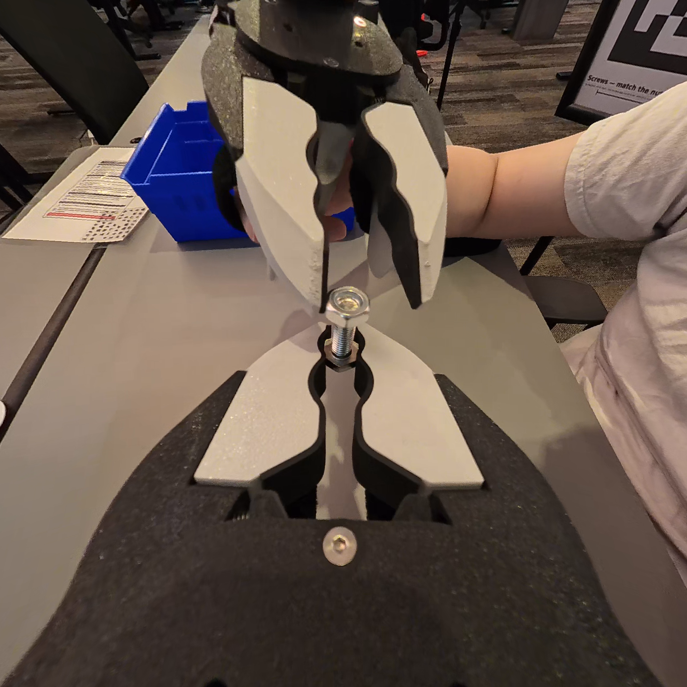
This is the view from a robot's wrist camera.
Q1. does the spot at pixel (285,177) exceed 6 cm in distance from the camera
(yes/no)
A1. Yes

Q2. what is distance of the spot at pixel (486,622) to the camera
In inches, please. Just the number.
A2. 1.6

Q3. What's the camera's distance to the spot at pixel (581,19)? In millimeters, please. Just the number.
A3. 3345

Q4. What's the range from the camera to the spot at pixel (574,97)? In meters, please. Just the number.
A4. 0.568

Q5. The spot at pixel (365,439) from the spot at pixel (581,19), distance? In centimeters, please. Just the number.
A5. 570.7

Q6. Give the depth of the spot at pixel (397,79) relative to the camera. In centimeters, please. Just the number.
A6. 12.8

